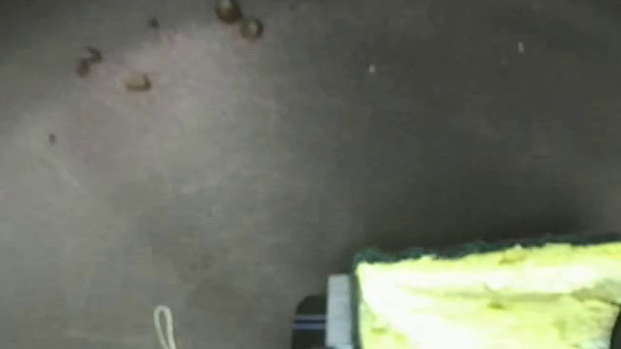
1. From the camera, how far is the spot at pixel x=377, y=234? In mm, please. Just the number.
167
2. How far does the spot at pixel x=107, y=339 sit from the spot at pixel x=310, y=274? In mm, please. Just the number.
56
3. How far are the spot at pixel x=595, y=165 and the spot at pixel x=63, y=157 from each other? In mm, please. Just the number.
123
4. Tell me how far it is between the spot at pixel x=377, y=234 and the spot at pixel x=466, y=136. In mm, please. Just the number.
32
5. Find the distance between the spot at pixel x=63, y=157 and the camera. In mm, please. Just the number.
165
6. So how far away from us is the spot at pixel x=466, y=136 in this picture? In mm, please. Just the number.
158
7. Less than 80 millimeters between the lens and the spot at pixel x=310, y=274?
Nope.
8. Pick the farther one: the spot at pixel x=107, y=339 or the spot at pixel x=292, y=14.
spot at pixel x=107, y=339
